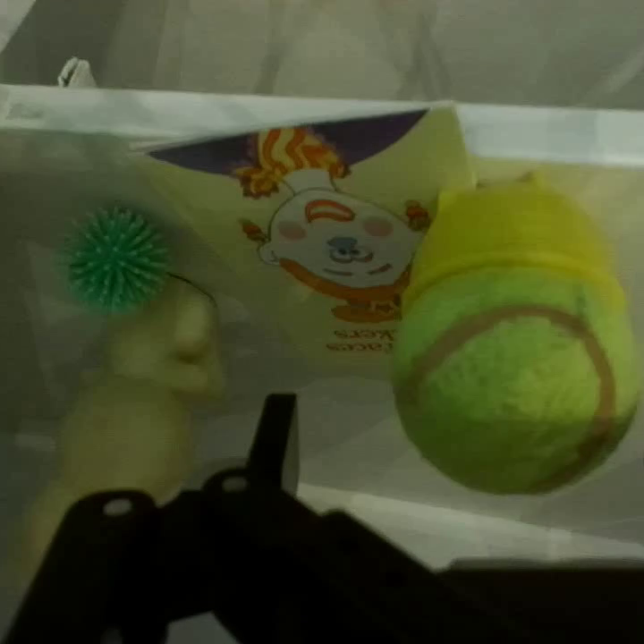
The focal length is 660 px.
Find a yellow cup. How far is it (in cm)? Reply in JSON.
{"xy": [521, 228], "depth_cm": 16.6}
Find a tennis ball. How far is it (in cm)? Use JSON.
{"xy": [517, 394], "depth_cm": 14.7}
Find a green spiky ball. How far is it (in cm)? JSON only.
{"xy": [116, 259], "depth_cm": 23.3}
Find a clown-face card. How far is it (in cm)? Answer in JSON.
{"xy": [342, 241], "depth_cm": 22.3}
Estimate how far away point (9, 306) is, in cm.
34.0
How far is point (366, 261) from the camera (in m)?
0.23
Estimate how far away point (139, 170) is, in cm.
21.6
